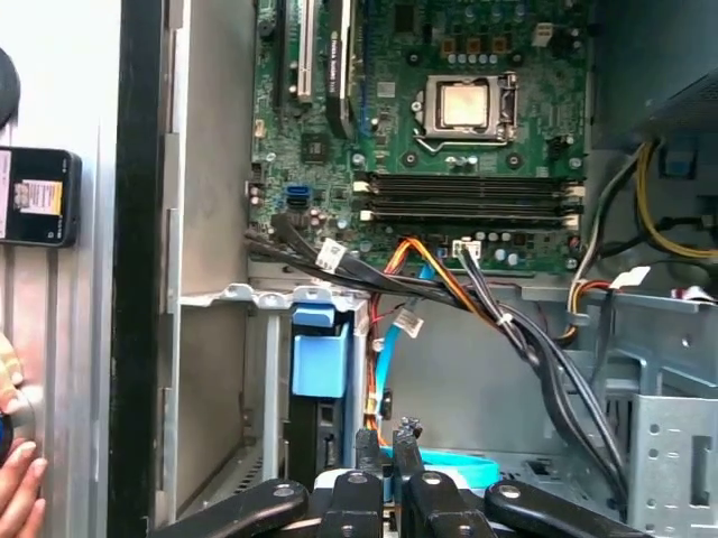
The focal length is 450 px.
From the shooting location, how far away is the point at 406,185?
1.045 ft

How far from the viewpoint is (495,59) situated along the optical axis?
31.4 cm

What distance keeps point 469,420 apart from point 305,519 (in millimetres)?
266

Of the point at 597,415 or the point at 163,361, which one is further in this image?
the point at 597,415

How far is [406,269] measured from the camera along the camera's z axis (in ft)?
1.034

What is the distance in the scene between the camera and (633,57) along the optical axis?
27.1 centimetres

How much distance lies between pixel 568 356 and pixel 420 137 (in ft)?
0.588

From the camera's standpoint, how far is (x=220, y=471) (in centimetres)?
28.5

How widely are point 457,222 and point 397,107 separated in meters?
0.096

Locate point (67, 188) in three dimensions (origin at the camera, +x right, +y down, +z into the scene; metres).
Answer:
(-0.234, -0.069, 0.353)

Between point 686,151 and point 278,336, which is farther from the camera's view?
point 686,151

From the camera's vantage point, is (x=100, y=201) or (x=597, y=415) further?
(x=100, y=201)

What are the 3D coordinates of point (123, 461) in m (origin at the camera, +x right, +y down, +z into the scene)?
(-0.097, 0.077, 0.181)

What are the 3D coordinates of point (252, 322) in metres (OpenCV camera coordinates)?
(-0.084, 0.038, 0.352)

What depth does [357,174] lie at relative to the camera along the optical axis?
312 millimetres

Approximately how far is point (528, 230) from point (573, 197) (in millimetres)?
38

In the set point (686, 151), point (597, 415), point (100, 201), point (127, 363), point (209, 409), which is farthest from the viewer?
point (100, 201)

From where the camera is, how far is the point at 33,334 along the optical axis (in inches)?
14.60

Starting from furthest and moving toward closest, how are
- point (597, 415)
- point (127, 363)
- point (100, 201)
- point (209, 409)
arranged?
1. point (100, 201)
2. point (209, 409)
3. point (597, 415)
4. point (127, 363)

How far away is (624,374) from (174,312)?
0.306m

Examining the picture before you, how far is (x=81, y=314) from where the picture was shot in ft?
1.207

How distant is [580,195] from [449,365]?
15.5cm

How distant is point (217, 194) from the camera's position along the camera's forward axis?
279mm
